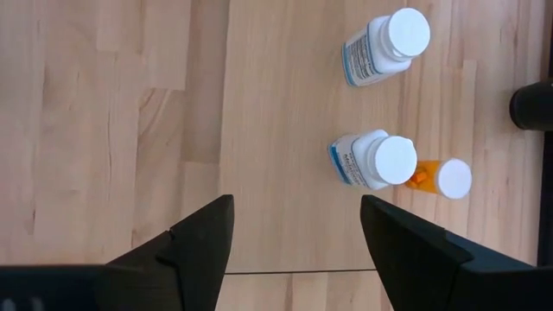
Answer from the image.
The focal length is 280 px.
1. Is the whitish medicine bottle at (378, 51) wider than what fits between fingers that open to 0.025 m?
Yes.
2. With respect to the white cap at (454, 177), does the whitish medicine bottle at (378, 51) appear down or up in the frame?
up
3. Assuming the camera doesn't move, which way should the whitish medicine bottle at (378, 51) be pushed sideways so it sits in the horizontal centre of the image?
left
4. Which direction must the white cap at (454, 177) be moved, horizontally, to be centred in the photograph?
left
